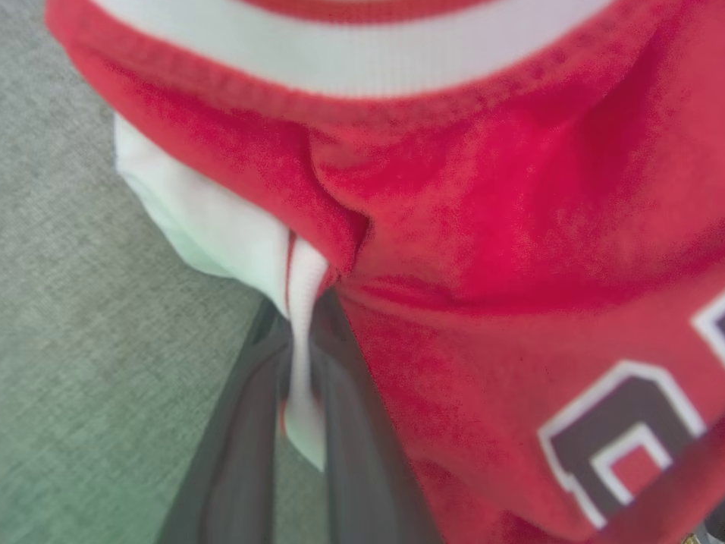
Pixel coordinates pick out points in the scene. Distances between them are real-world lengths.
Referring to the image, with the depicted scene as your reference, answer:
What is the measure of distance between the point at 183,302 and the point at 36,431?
42 mm

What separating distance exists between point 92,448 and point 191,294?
4.1 cm

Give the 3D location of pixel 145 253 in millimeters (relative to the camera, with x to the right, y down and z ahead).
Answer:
(-51, -4, 82)

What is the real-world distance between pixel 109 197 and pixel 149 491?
70mm

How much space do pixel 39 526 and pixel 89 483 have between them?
0.54 inches

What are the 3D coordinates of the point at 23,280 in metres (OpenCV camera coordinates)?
(-0.075, 0.002, 0.072)

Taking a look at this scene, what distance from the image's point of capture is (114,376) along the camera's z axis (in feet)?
0.258

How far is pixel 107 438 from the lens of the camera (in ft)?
0.255

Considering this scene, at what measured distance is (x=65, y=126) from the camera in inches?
3.03

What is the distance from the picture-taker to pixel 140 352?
8.1cm

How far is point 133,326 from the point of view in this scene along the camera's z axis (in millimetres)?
81

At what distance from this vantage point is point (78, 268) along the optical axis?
77mm

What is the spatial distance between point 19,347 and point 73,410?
1.8 cm

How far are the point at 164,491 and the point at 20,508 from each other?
0.031m

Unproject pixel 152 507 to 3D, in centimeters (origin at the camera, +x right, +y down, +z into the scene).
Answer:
(-4.9, 5.6, 8.2)

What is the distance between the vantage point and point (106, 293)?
7.9 centimetres

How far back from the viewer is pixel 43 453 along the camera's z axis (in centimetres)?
7.3

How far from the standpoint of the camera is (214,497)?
51 millimetres
